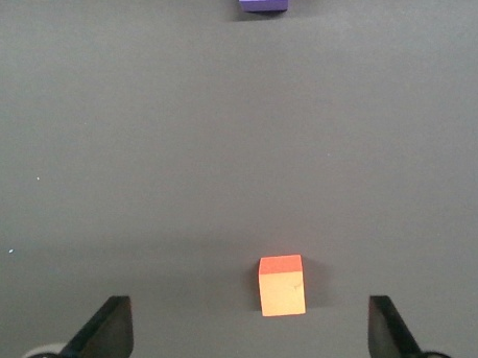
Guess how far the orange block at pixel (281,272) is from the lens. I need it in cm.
Approximately 55.5 centimetres.
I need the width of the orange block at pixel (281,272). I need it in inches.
Approximately 2.3 inches.
